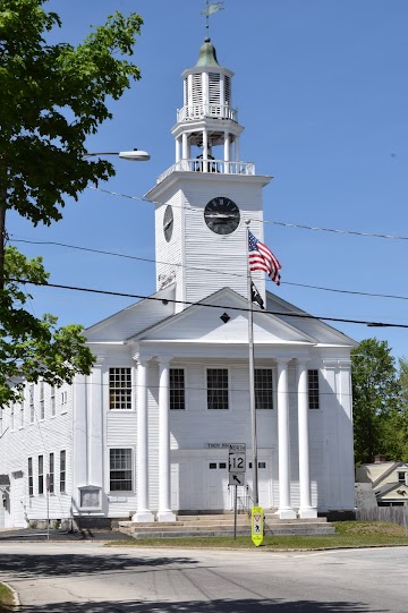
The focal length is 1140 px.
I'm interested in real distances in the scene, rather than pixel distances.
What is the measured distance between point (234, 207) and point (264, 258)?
7.44 m

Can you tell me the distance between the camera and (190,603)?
17999mm

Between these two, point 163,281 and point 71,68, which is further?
point 163,281

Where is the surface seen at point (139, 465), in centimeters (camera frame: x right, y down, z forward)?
(-255, 633, 4554)

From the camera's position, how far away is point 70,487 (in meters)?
47.1

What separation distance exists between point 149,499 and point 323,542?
10530 mm

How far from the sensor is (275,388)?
1928 inches

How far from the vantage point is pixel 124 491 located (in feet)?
154

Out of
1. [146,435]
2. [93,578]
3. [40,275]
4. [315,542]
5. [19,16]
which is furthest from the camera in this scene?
[146,435]

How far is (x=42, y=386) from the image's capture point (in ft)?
173

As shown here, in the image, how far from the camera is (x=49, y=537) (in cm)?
4392

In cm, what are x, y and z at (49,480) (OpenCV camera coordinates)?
(-677, 763, 4995)

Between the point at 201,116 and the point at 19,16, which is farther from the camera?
the point at 201,116

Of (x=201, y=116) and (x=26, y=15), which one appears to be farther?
(x=201, y=116)

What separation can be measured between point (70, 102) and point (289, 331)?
108 ft

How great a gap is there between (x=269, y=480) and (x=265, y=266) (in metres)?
10.6

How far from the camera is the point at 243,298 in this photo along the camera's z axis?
157ft

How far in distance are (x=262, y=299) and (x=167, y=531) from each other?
1057 cm

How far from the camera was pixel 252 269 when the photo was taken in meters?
43.5

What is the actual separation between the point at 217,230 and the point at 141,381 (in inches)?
319

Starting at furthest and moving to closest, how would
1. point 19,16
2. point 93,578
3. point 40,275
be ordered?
point 40,275, point 93,578, point 19,16

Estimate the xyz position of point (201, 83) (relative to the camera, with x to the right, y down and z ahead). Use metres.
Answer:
(-0.13, -9.91, 50.50)

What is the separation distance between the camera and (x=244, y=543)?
37570mm
